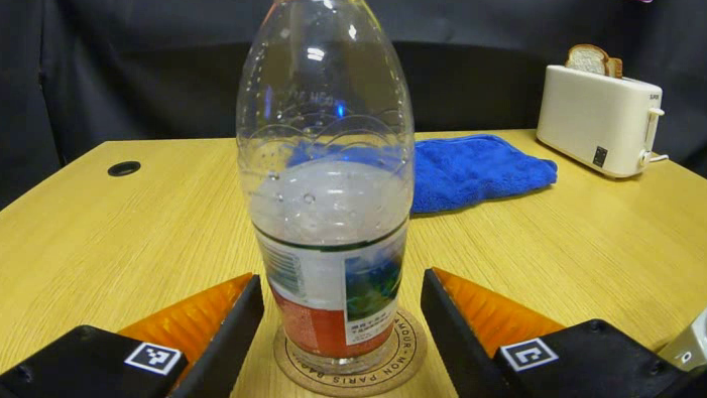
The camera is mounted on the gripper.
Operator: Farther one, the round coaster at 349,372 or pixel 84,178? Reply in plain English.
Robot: Given the round coaster at 349,372 and pixel 84,178, the farther one from the lens is pixel 84,178.
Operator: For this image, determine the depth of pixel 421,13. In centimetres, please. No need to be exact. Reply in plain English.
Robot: The distance between the lens and pixel 421,13 is 39 cm.
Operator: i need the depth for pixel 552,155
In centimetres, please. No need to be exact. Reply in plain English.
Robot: The estimated depth of pixel 552,155 from the camera is 42 cm.
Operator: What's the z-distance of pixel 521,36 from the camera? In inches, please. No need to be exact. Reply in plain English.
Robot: The estimated depth of pixel 521,36 from the camera is 16 in.
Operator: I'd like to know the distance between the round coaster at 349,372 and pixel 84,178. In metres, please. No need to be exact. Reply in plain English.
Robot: The actual distance between the round coaster at 349,372 and pixel 84,178 is close to 0.45 m.
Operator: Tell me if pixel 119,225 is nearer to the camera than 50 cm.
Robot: yep
